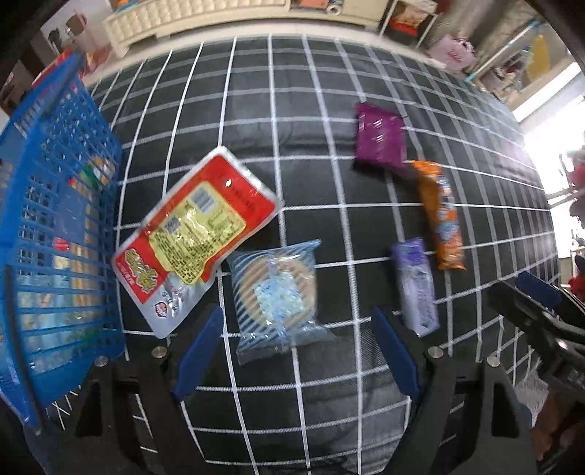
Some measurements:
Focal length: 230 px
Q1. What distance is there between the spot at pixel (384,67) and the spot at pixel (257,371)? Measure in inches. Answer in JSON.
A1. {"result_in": 15.2}

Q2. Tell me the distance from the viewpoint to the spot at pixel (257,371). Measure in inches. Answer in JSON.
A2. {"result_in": 5.8}

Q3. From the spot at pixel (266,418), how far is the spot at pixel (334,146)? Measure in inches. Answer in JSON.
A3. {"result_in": 9.5}

